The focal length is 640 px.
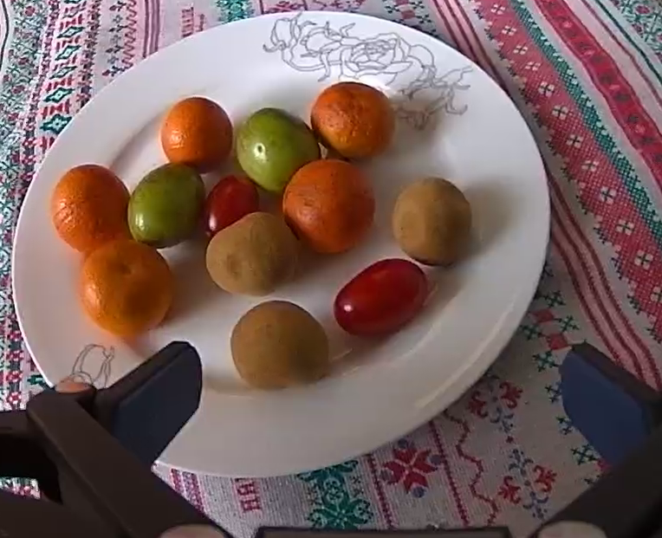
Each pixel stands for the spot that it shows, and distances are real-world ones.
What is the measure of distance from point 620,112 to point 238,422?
190mm

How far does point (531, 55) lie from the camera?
0.27 metres

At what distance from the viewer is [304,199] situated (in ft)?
0.70

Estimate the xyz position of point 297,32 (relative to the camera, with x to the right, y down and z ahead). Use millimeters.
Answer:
(-16, -107, 281)

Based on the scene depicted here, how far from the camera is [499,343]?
0.19 m

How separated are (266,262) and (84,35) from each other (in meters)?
0.20

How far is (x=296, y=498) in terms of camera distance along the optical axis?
19.2cm

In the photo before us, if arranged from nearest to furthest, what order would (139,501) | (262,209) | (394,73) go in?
(139,501), (262,209), (394,73)

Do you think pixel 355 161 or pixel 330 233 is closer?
pixel 330 233

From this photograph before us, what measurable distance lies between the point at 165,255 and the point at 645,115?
199 mm

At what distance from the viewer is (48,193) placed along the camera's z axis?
0.25m

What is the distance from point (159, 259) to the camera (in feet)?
0.71

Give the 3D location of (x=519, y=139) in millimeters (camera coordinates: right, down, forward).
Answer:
(71, -48, 232)

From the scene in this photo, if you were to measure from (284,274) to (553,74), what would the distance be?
14.5 centimetres

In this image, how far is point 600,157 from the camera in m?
0.23

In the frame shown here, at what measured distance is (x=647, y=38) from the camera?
0.830ft

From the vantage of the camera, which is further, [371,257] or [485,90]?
[485,90]
